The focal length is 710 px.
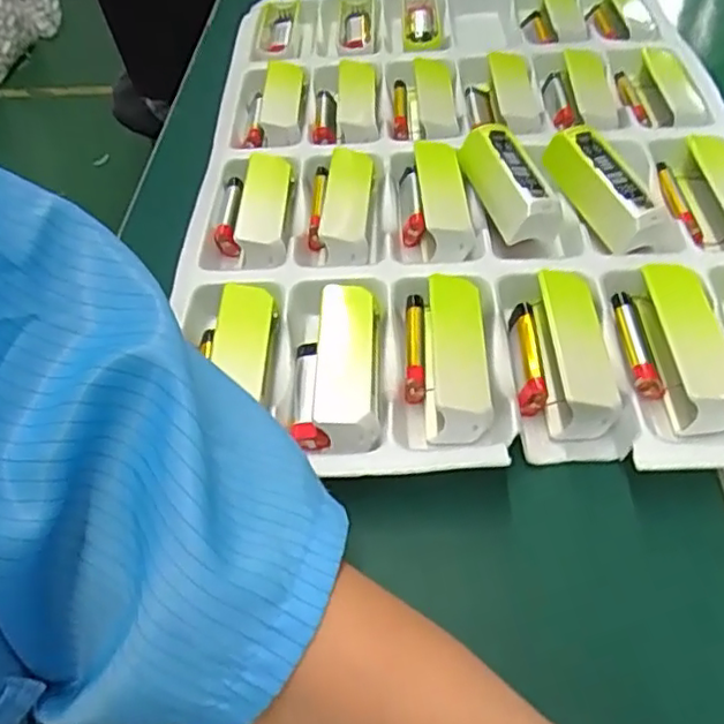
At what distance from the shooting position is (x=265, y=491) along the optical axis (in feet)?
0.74

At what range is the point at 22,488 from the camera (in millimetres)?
195

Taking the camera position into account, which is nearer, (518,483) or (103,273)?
(103,273)

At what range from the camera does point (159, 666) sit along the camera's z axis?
0.20 metres

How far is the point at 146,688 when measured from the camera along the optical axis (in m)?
0.20

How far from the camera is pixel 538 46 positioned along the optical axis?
490 mm

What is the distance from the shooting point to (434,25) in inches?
20.92

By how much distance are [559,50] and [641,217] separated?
0.19m

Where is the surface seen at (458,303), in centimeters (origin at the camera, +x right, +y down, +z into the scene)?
(4.4, -2.7, 32.3)

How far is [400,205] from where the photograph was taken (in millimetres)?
415

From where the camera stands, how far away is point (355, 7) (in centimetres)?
53.5

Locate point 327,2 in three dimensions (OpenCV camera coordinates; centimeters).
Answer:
(-2.7, -28.5, 56.0)

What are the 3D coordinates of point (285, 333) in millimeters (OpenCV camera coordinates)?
(-37, -14, 339)

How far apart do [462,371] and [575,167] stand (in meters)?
0.15

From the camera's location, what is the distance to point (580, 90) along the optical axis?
1.447ft

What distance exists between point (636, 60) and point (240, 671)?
0.46 metres

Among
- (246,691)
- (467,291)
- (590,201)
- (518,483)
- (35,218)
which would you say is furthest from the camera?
(590,201)

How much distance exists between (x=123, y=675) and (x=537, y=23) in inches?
20.01

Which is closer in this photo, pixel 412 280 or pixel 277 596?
pixel 277 596

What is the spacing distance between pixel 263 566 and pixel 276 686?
32mm

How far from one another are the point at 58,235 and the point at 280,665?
148mm

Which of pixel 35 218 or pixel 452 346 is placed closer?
pixel 35 218

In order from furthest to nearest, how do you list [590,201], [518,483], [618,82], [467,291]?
1. [618,82]
2. [590,201]
3. [467,291]
4. [518,483]
